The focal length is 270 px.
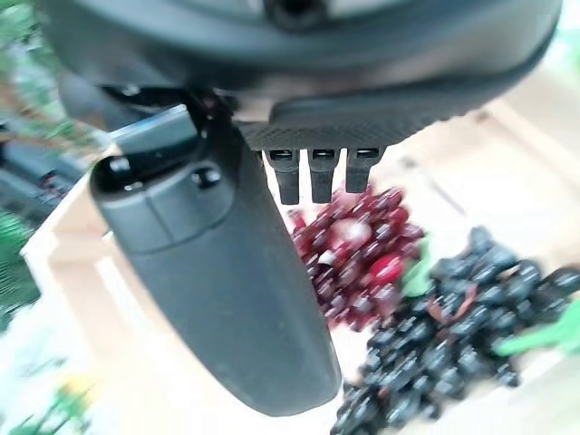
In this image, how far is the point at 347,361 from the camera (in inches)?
9.45

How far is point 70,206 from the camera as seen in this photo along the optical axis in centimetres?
22.4

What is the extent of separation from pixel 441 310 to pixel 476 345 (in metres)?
0.03

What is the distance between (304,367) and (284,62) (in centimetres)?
6.8

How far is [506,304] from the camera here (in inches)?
6.89

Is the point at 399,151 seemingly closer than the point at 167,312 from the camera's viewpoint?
No

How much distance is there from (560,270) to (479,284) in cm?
4.5

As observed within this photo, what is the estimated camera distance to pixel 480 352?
6.71 inches

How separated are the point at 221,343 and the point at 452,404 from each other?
191 millimetres

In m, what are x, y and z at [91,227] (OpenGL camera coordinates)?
(-0.177, -0.002, -0.244)

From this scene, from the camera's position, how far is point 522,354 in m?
0.16

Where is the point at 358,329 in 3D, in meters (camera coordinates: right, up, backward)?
(0.054, -0.080, -0.209)

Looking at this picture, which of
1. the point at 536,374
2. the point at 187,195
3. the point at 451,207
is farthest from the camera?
the point at 451,207

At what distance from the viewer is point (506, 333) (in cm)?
16.7

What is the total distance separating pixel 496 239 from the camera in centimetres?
20.7

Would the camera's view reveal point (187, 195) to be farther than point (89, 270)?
No

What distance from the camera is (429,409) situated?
0.595 feet
